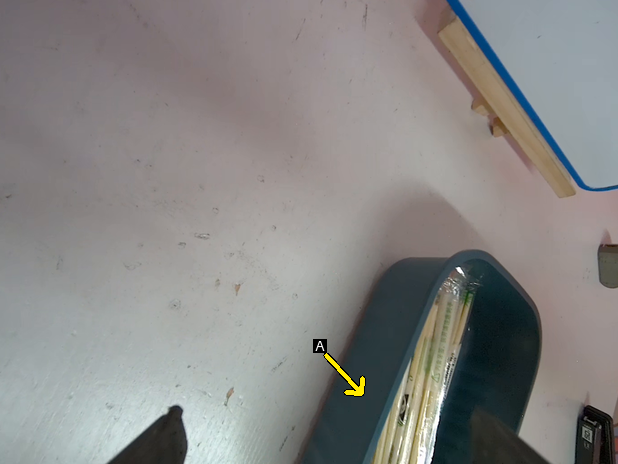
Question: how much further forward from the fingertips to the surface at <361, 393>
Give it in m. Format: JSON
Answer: {"estimate_m": 0.073}

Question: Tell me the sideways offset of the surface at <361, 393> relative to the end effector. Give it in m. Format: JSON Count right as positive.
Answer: {"right_m": 0.024}

